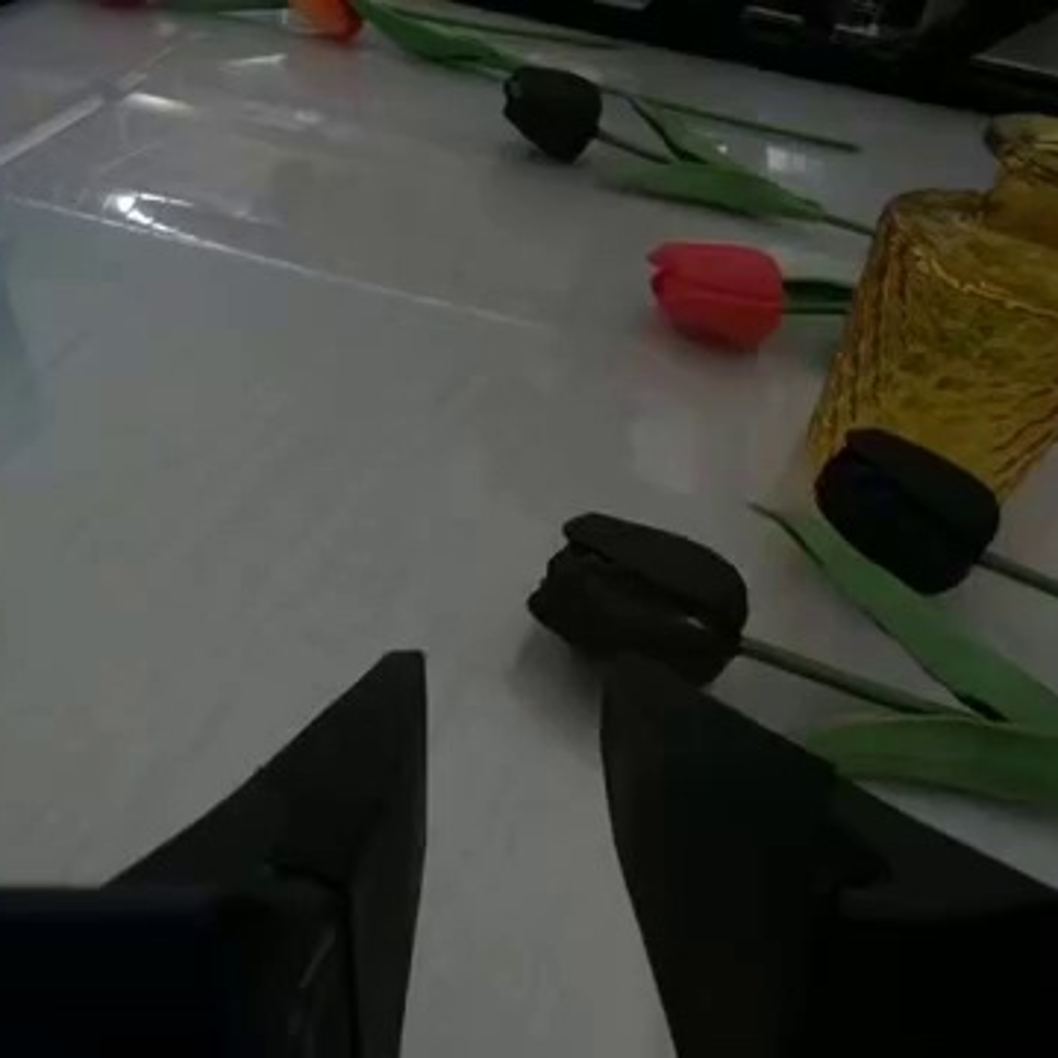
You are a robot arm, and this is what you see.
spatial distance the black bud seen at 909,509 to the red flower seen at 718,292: 12 centimeters
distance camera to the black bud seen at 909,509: 23 centimeters
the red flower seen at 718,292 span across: 4 centimeters
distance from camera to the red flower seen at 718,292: 33 centimeters
